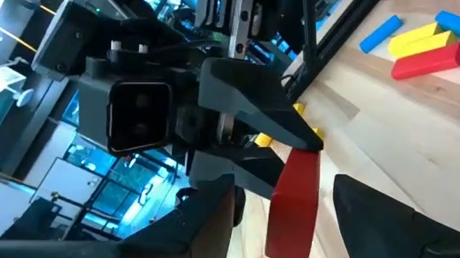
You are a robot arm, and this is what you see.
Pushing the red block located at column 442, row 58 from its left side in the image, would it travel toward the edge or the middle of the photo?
the edge
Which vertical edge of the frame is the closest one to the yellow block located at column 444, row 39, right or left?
right
